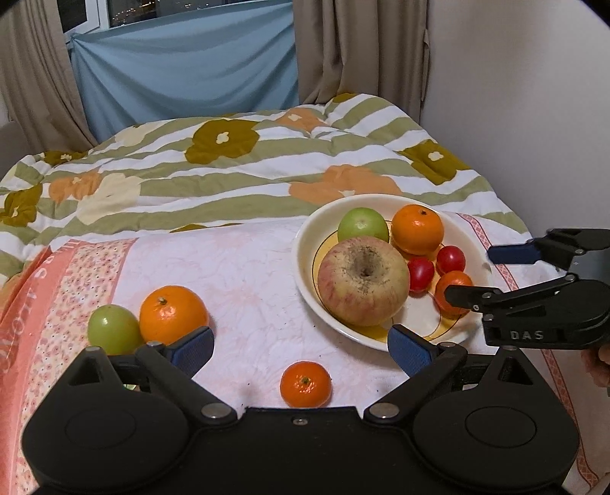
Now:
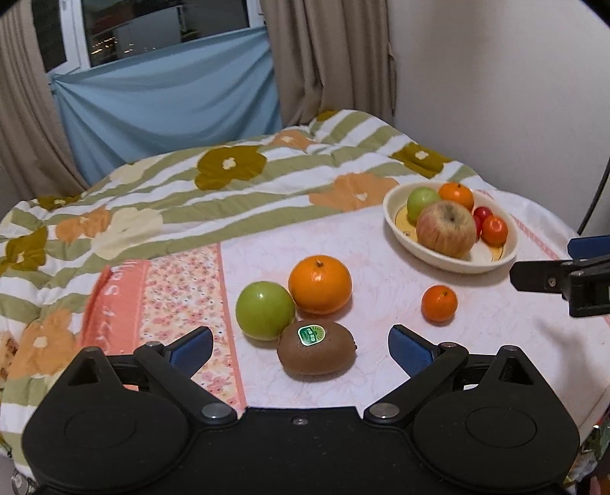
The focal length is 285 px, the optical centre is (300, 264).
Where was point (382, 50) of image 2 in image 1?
[418, 34]
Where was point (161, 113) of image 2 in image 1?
[175, 77]
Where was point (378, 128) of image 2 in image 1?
[395, 119]
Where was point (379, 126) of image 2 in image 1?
[397, 116]
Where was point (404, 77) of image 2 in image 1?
[438, 68]
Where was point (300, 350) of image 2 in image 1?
hidden
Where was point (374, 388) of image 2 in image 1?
hidden
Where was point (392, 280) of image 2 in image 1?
[272, 330]
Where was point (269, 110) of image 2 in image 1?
[289, 84]
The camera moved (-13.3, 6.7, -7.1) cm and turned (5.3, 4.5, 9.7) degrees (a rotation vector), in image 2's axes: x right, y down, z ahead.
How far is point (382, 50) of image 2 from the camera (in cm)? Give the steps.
Match in image 1: (418, 34)
Lens distortion: too large to triangulate
Depth ≈ 110.3 cm
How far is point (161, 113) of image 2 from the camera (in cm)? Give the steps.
Match in image 1: (175, 77)
Lens distortion: too large to triangulate
Depth ≈ 116.5 cm
